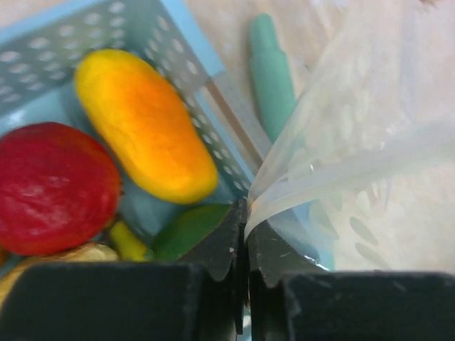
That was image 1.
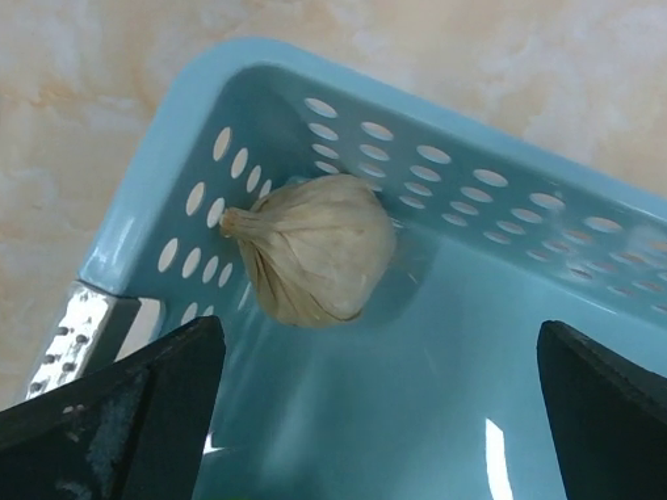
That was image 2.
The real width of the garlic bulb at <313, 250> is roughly 4.5 centimetres.
